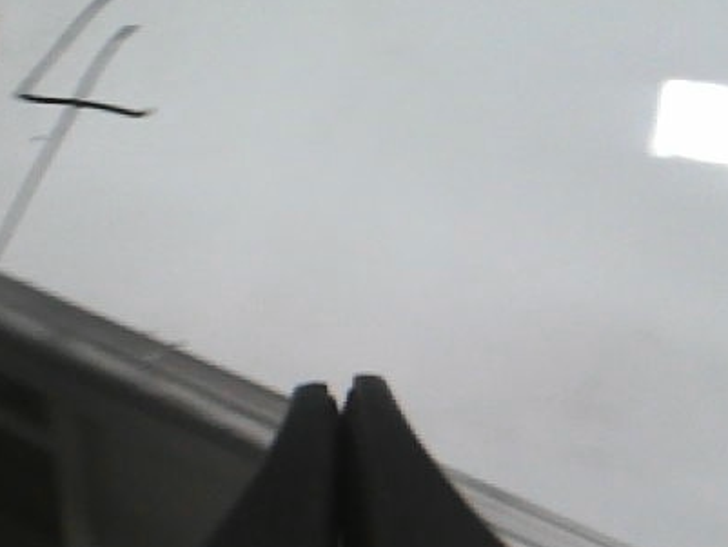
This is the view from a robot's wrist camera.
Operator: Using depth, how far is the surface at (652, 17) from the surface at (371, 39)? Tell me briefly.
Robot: About 10.0 cm.
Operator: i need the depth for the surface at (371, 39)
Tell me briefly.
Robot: 32.9 cm or so.
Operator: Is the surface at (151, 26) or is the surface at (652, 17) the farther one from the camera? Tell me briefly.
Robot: The surface at (151, 26) is more distant.
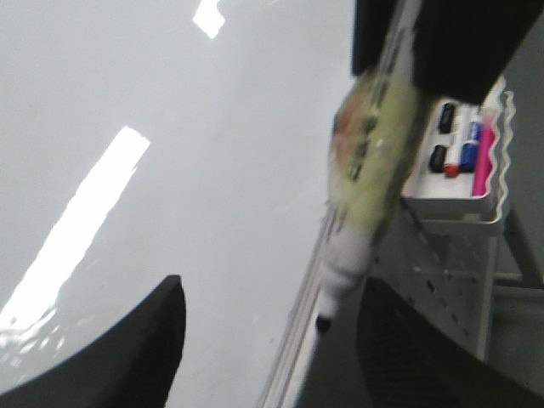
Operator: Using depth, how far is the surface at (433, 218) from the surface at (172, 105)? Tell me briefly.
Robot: About 31.3 cm.
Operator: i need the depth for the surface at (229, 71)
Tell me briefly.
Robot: 32.0 cm or so.
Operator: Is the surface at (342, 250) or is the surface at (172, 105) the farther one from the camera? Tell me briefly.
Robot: The surface at (172, 105) is more distant.
